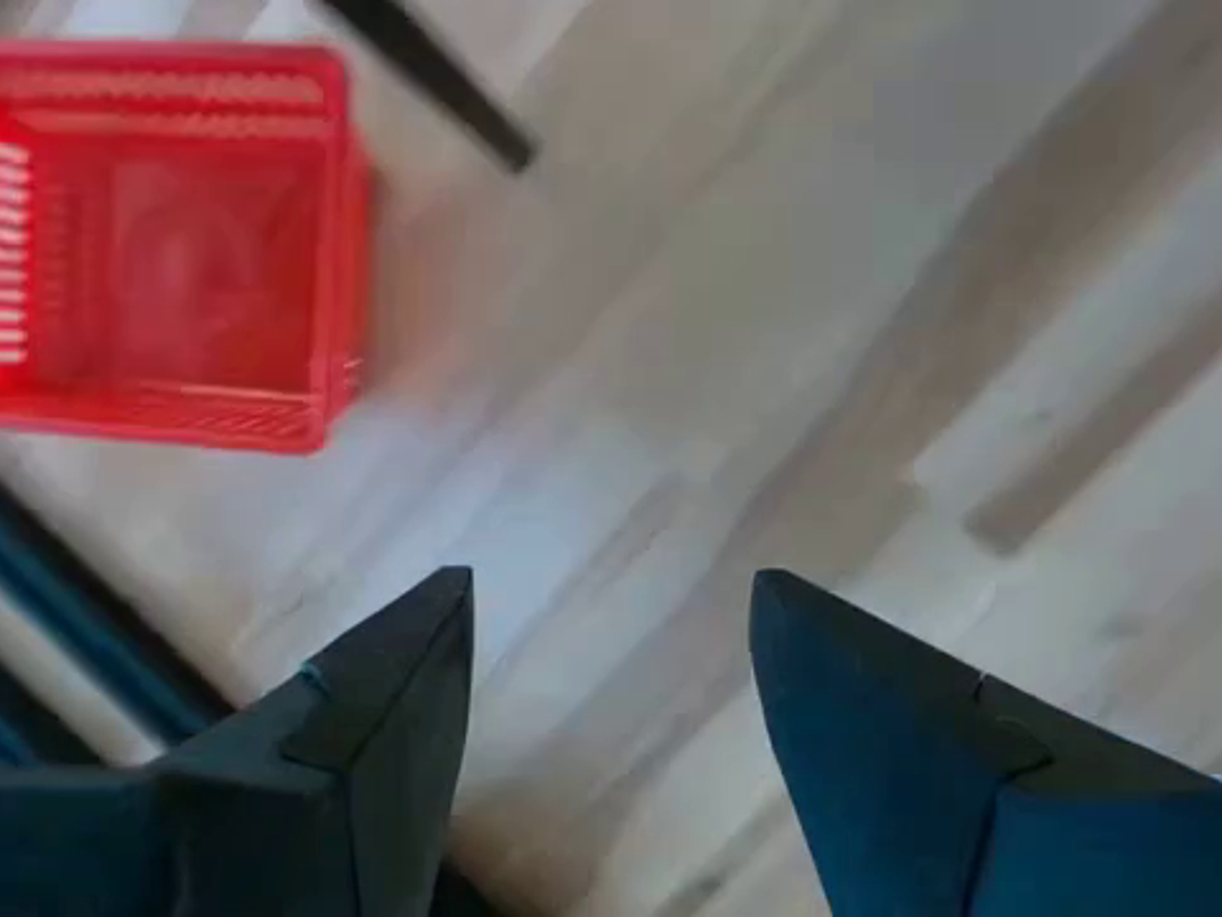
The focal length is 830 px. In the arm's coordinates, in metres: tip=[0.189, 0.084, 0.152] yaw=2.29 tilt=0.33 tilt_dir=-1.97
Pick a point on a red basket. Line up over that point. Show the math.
Red basket: at (115, 182)
Going straight down, the gripper lands at: (660, 495)
Offset right in the picture ≈ -0.194 m
Offset up in the picture ≈ 0.113 m
Picture right, in the arm's axes = (cos(yaw), sin(yaw)) = (cos(2.29), sin(2.29)) = (-0.659, 0.752)
Picture up, in the arm's axes = (-sin(yaw), cos(yaw)) = (-0.752, -0.659)
Move = offset right × picture right + offset up × picture up = -0.194 × (-0.659, 0.752) + 0.113 × (-0.752, -0.659) = (0.043, -0.220) m
Target = tip + move = (0.189, 0.084) + (0.043, -0.220) = (0.232, -0.136) m
Distance to move = √(0.043² + (-0.220)²) = 0.224 m
Lined up to begin with (within 0.02 m)? 0.224 ≥ 0.02, so no
